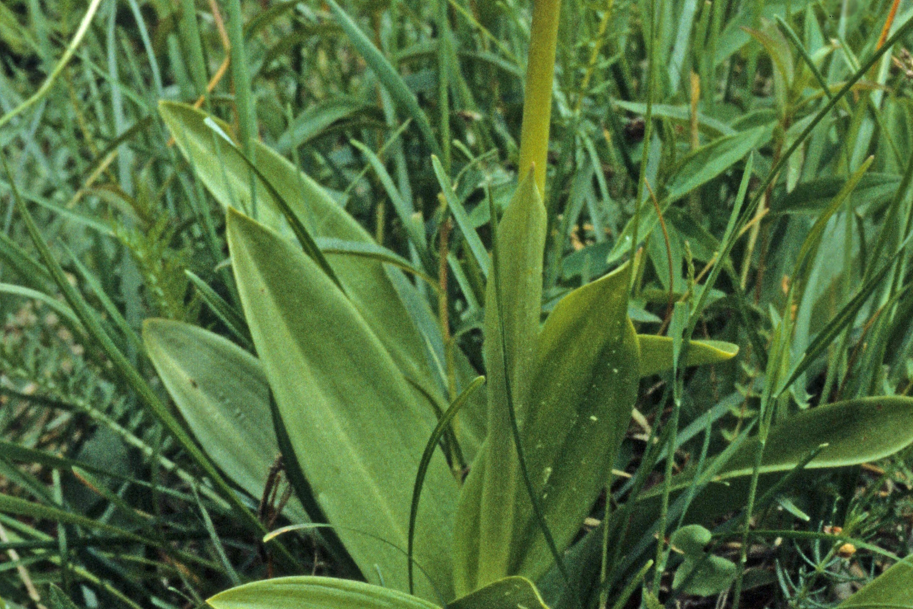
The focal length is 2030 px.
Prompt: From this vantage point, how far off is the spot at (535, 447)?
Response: The distance from the camera to the spot at (535, 447) comes out to 37.9 centimeters.

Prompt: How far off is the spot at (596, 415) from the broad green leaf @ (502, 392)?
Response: The actual distance between the broad green leaf @ (502, 392) and the spot at (596, 415) is close to 1.8 centimeters.

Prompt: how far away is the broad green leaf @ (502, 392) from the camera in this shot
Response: Relative to the camera, the broad green leaf @ (502, 392) sits at a depth of 37.2 centimeters.

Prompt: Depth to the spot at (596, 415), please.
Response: In this image, the depth of the spot at (596, 415) is roughly 37.6 centimeters.

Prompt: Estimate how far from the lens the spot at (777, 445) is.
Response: Looking through the camera, the spot at (777, 445) is about 39.0 centimeters away.

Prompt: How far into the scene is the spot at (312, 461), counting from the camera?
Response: The spot at (312, 461) is at a depth of 38.7 centimeters.

